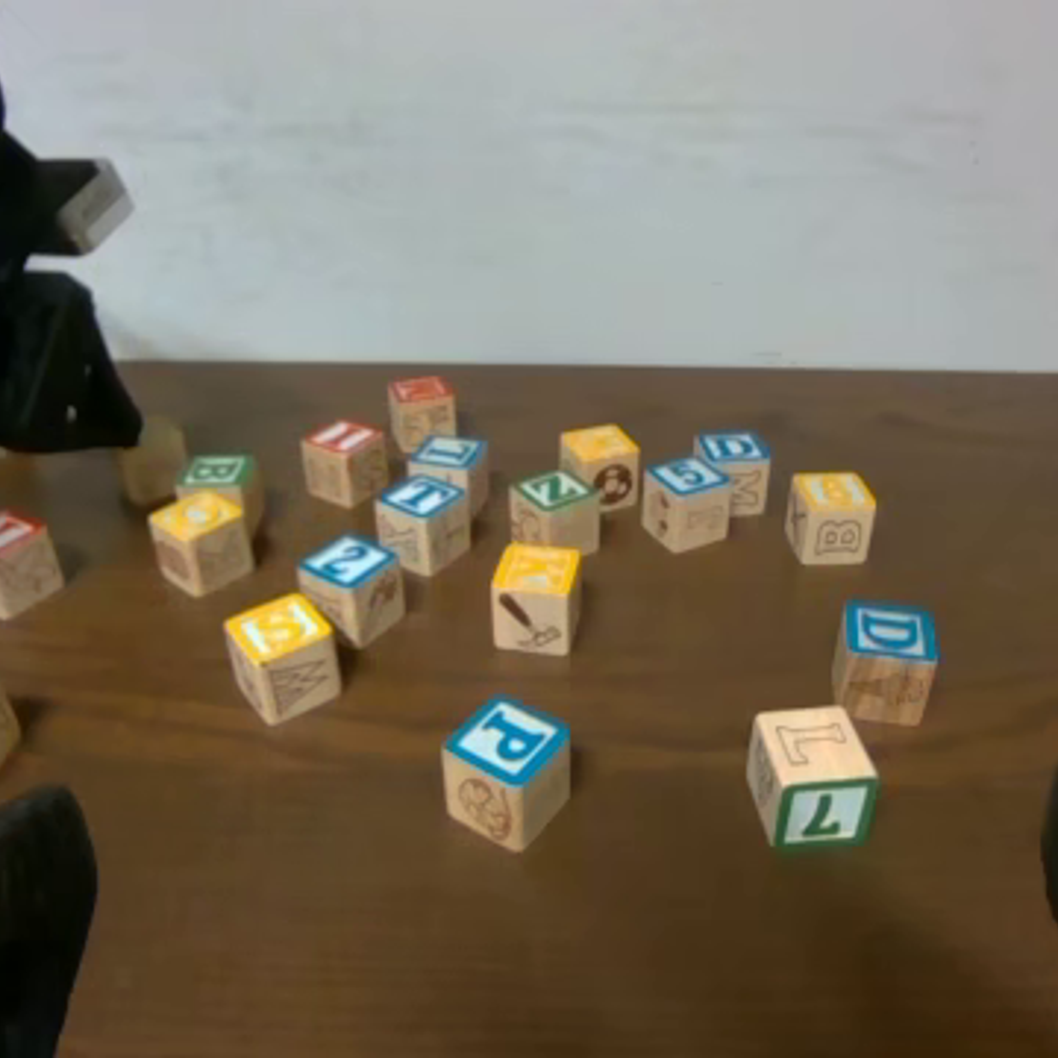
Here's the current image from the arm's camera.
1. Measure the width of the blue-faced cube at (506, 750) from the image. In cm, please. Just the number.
4.2
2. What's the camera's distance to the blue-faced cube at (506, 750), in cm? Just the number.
28.8
